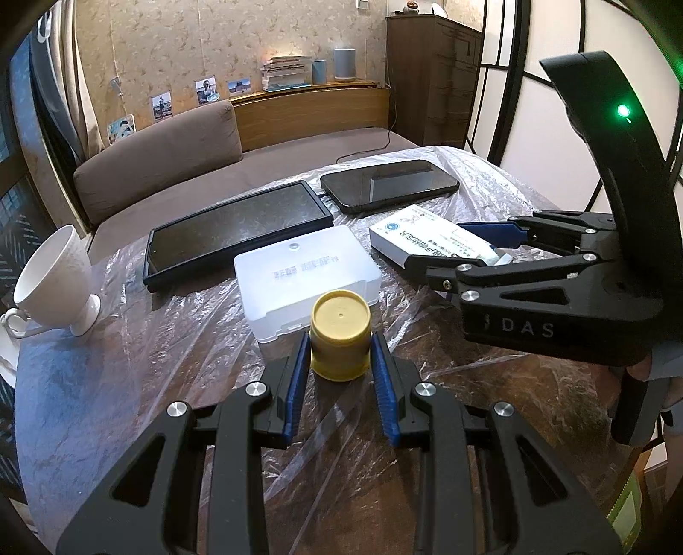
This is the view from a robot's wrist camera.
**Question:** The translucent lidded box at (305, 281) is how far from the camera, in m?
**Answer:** Around 0.136 metres.

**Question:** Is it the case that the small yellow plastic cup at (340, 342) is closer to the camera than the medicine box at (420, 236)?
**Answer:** Yes

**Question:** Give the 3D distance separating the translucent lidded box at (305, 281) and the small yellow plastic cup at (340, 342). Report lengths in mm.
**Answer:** Roughly 47 millimetres.

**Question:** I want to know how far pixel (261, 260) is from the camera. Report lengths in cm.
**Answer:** Estimated at 14.6 centimetres.

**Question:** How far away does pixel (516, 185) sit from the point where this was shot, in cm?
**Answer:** Around 27.2 centimetres.

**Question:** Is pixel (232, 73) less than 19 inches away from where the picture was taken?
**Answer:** No

